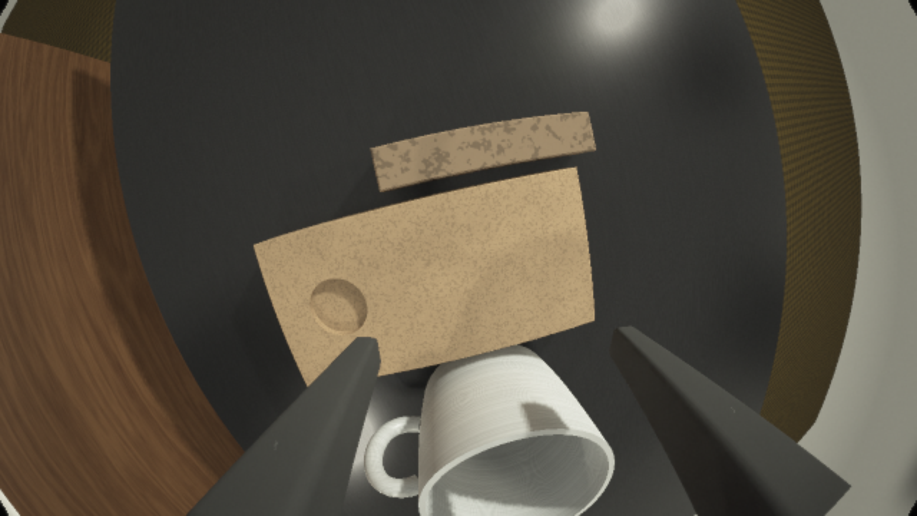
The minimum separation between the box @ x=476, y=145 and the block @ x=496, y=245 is 7 millimetres.
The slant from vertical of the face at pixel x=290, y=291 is 90 deg.
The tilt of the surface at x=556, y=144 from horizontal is 0 deg.
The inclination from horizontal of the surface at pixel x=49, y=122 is 90 deg.
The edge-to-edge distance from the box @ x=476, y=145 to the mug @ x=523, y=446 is 95 millimetres.
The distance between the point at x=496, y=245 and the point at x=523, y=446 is 143 millimetres.
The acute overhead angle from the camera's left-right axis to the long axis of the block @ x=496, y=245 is 12 deg.
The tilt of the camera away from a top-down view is 13 deg.
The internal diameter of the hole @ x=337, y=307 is 29 millimetres.
